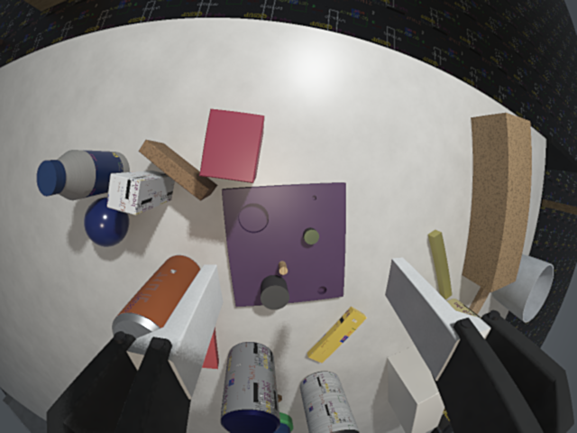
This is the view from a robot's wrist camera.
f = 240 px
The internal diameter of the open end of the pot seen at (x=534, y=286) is 0.11 meters.
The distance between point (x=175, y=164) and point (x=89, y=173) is 0.08 meters.
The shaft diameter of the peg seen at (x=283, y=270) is 0.01 meters.
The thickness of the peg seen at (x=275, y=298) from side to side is 0.03 meters.
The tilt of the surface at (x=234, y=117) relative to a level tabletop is 0 degrees.
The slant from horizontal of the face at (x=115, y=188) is 0 degrees.
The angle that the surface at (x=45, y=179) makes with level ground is 0 degrees.
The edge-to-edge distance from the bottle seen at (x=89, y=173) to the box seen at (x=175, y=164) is 0.04 meters.
